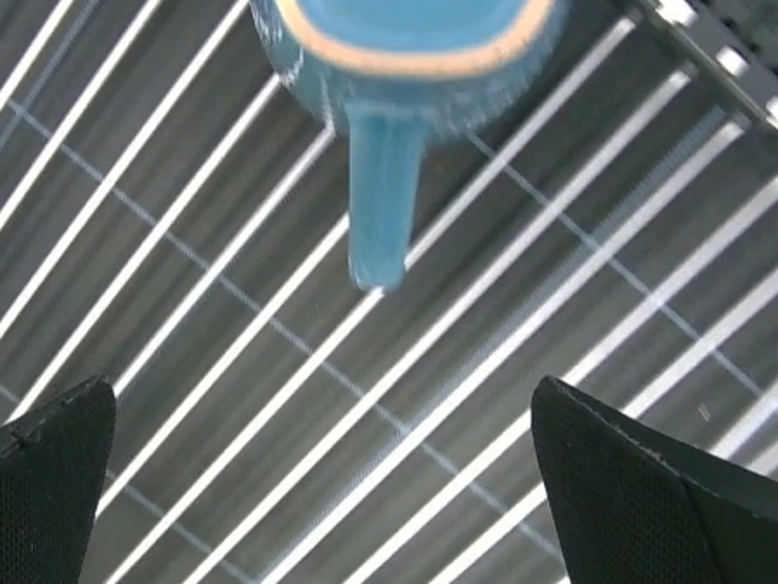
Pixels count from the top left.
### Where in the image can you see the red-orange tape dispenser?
This photo doesn't show any red-orange tape dispenser.

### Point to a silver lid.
The camera can't see the silver lid from here.

